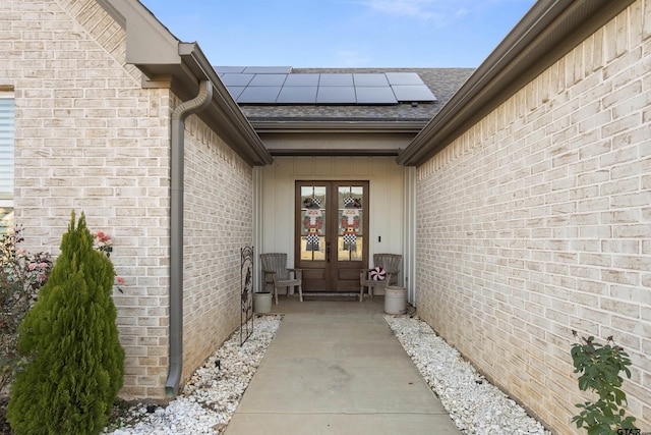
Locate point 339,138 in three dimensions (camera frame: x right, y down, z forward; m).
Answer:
(0.22, -1.28, 6.22)

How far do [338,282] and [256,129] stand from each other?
350 centimetres

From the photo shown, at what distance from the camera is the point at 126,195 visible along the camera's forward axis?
9.78ft

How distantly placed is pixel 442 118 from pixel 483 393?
2683 mm

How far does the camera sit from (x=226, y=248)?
4.84m

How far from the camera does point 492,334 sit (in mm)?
3389

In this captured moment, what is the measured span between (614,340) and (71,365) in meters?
3.01

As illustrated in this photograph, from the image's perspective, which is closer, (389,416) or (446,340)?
(389,416)

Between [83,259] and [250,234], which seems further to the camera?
[250,234]

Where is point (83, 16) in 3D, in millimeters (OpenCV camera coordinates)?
(-1876, -1556, 3002)

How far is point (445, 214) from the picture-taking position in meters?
4.88

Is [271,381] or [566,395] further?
[271,381]

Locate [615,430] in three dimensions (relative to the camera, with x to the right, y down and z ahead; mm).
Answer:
(1200, 879, 1598)

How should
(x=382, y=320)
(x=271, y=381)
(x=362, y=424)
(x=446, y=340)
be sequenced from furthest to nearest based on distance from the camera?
(x=382, y=320)
(x=446, y=340)
(x=271, y=381)
(x=362, y=424)

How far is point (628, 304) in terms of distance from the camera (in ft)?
6.17

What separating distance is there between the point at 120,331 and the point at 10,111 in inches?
78.2

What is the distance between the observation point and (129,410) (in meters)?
2.83

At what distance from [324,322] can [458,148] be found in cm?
305

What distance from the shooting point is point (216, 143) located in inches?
167

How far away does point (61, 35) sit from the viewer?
3020 millimetres

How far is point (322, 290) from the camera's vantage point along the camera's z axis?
308 inches

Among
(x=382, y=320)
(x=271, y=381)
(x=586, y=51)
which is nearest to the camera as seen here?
(x=586, y=51)

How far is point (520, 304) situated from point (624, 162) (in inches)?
53.6
